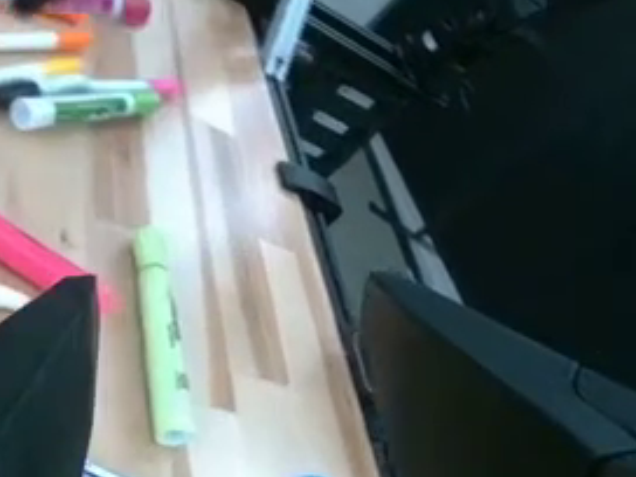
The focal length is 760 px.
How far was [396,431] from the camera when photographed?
0.100 meters

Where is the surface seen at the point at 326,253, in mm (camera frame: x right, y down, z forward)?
(3, 10, 554)

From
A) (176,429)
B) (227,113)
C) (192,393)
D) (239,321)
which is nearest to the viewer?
(176,429)

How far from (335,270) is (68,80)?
0.741ft

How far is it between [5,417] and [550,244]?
246.7 cm

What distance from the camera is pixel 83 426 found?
0.301 ft

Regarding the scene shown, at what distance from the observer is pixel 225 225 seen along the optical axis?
0.489 meters

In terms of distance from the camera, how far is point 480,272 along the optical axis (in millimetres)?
2588

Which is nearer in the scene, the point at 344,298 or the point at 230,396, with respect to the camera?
the point at 230,396

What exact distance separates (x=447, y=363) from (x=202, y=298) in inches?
13.90

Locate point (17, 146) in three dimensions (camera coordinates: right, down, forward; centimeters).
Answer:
(-16.5, -5.0, 39.5)

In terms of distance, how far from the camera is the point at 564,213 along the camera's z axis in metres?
2.415

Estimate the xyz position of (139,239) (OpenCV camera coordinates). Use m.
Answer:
(-0.097, 0.001, 0.403)

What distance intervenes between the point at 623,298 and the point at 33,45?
2058 mm

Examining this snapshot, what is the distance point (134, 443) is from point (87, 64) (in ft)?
0.892

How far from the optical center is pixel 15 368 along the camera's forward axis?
7.1 cm

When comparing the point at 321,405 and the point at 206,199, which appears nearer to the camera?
the point at 321,405

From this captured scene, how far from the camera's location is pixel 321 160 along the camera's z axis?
91.0 centimetres

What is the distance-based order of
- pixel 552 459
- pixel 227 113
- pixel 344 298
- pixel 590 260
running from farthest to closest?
pixel 590 260, pixel 227 113, pixel 344 298, pixel 552 459

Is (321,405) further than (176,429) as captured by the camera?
Yes

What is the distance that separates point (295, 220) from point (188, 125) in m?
0.104

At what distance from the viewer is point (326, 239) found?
1.862 ft

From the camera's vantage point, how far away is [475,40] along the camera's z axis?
33.55 inches
